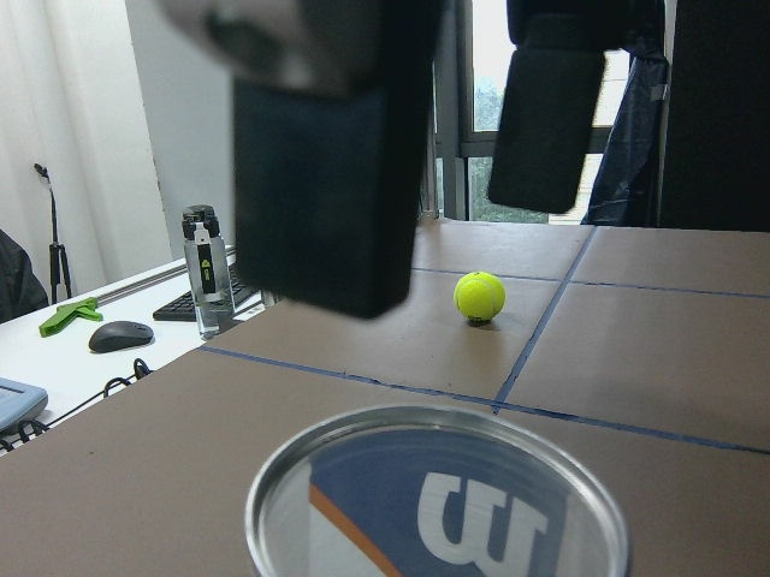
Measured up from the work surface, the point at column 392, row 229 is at 26.1 cm.
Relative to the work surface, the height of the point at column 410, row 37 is 29.9 cm.
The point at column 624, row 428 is 0.0 cm above the work surface.
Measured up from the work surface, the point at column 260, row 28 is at 30.2 cm.
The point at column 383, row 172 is 27.4 cm above the work surface.
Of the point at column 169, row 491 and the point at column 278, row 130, the point at column 169, row 491 is lower.
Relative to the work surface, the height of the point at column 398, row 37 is 29.9 cm.
